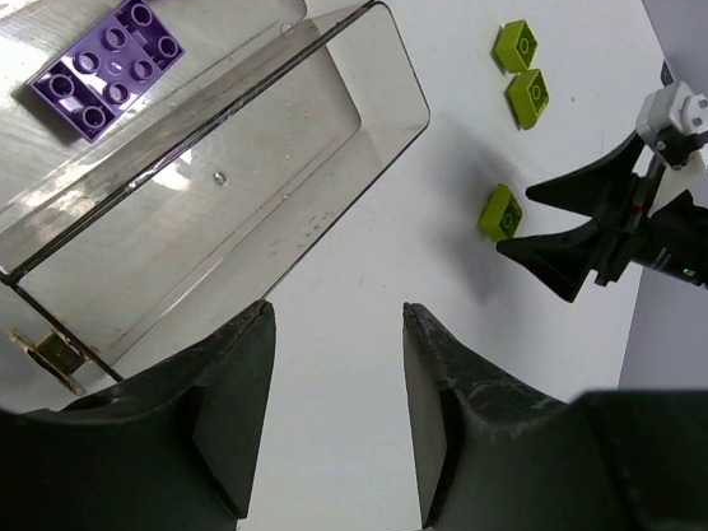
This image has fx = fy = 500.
distance from the flat purple brick at pixel (108, 64) to the brass latch at pixel (50, 352) ... 12 centimeters
far object the flat purple brick at pixel (108, 64) vs the surface at (150, 420) ... the flat purple brick at pixel (108, 64)
farther of the surface at (130, 327) and the brass latch at pixel (50, 352) ... the surface at (130, 327)
front-most of the surface at (338, 324), the surface at (3, 186) ... the surface at (3, 186)
shallower of the surface at (453, 285) and the surface at (638, 80) ... the surface at (453, 285)
real distance the surface at (130, 327) to the surface at (338, 324) ... 15 centimeters
sensor-to-surface at (630, 383) distance ... 85 centimeters
